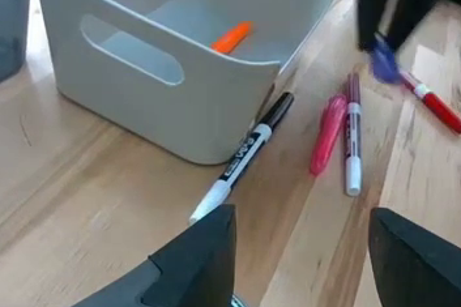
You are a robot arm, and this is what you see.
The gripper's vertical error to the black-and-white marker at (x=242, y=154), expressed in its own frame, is 3.9 centimeters down.
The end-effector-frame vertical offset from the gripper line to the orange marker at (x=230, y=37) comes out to 2.5 centimeters up.
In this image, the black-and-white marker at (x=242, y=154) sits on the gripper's left.
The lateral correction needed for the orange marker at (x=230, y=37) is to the left.
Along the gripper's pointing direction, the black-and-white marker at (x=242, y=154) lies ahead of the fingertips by 16.1 centimeters.
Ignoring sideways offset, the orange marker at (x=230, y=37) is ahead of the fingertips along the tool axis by 28.6 centimeters.
